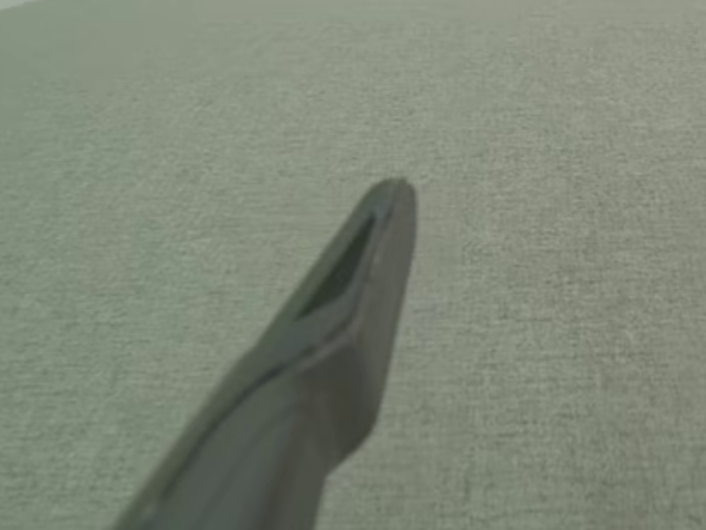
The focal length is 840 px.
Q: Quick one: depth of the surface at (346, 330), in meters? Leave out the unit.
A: 0.087
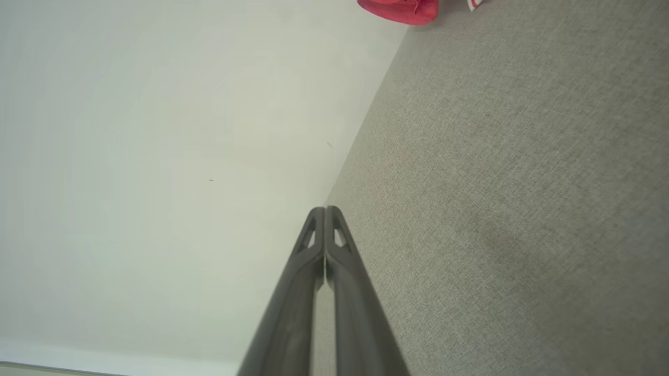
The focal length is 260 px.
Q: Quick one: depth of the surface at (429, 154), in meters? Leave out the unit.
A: 0.236
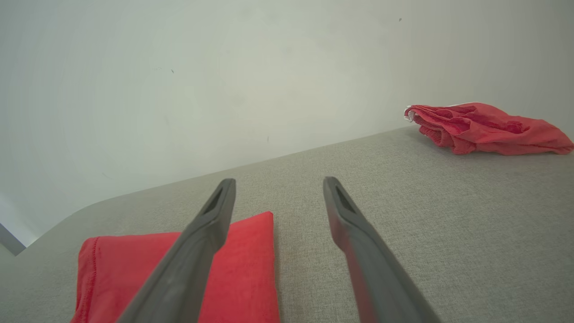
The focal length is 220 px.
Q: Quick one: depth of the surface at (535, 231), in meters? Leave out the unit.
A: 0.187
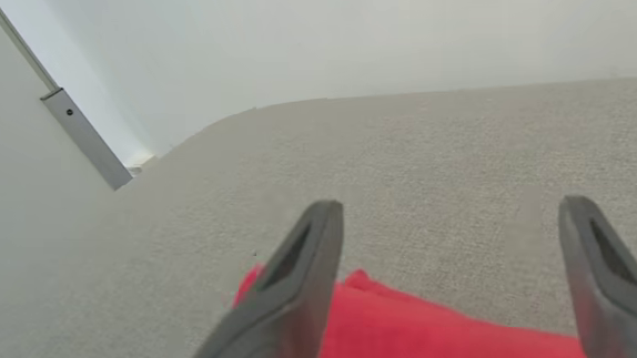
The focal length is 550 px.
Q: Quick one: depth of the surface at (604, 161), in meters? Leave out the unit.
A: 0.281
